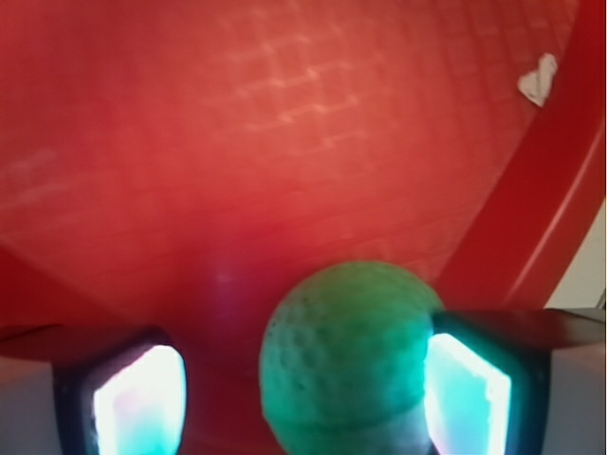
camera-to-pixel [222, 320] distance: 3.5 inches.
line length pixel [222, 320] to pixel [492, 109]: 3.9 inches.
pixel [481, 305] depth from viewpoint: 3.3 inches.
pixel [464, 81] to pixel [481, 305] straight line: 2.5 inches.
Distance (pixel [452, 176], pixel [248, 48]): 2.6 inches.
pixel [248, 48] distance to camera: 3.0 inches.
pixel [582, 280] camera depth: 3.9 inches.
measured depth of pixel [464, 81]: 3.3 inches.
